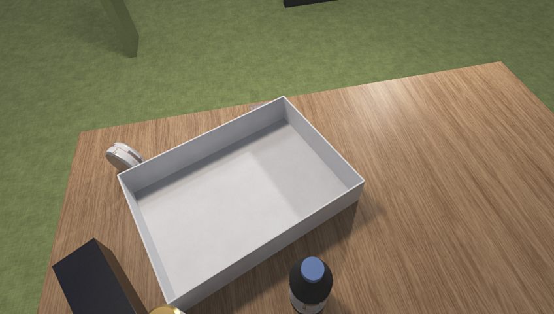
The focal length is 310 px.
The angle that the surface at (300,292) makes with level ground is 61°.
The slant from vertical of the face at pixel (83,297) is 90°.
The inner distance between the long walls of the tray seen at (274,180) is 11 inches.
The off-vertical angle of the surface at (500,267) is 90°.
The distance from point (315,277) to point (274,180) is 12 inches.
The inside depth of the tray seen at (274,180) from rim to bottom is 3 inches.
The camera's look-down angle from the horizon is 54°.
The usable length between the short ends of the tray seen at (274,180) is 15 inches.
